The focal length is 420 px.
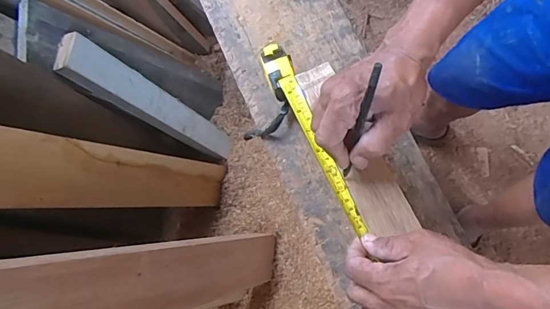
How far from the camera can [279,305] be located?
0.917 m

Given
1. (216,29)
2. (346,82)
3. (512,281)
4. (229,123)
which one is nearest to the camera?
(512,281)

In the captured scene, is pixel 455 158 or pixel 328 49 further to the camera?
pixel 455 158

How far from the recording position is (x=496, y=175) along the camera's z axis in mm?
1139

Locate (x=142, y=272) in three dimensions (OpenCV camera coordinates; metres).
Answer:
(-0.186, 0.166, 0.583)

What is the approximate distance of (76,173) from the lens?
0.634 m

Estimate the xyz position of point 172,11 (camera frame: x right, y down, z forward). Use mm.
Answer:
(-252, -352, 1023)

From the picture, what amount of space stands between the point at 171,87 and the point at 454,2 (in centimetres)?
70.2

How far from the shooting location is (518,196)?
2.766ft

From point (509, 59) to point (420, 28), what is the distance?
0.997ft

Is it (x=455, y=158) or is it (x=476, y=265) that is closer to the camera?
(x=476, y=265)

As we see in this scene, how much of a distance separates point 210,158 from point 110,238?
1.051ft

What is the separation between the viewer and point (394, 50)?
39.7 cm

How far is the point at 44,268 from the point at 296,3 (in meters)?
0.476

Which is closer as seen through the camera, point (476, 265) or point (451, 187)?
point (476, 265)

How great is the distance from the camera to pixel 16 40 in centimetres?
67.3

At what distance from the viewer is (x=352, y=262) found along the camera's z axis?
0.400 meters

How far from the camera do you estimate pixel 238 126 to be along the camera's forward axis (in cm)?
110.8

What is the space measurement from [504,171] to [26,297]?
113.8 centimetres

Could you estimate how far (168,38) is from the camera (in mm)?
1045

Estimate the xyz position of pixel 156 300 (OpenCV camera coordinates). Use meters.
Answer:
(-0.173, 0.214, 0.609)

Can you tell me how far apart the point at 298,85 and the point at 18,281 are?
0.359 m

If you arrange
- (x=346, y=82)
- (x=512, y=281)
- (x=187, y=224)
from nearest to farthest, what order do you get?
1. (x=512, y=281)
2. (x=346, y=82)
3. (x=187, y=224)
